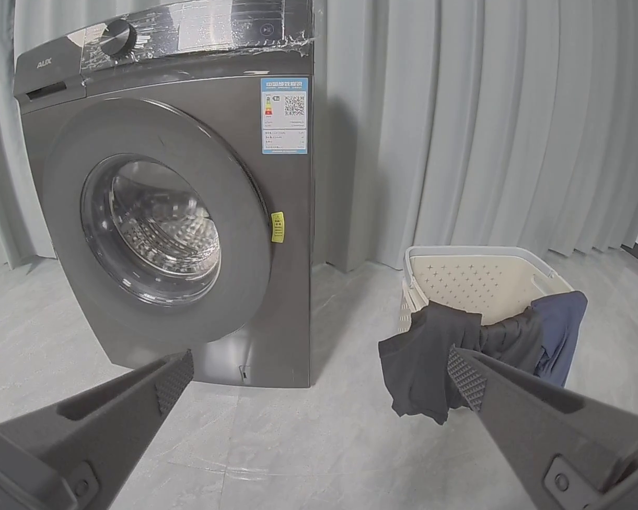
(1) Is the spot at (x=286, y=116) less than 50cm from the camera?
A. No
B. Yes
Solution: B
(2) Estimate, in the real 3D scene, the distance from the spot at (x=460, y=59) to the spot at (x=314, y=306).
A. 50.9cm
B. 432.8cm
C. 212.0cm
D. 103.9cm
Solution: D
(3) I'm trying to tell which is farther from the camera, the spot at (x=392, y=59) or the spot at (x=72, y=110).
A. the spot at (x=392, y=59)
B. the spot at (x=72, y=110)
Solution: A
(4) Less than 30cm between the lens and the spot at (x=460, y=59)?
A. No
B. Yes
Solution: A
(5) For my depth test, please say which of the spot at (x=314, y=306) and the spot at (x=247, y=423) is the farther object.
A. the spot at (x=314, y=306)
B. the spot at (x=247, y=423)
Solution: A
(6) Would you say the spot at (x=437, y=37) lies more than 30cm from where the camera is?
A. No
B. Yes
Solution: B
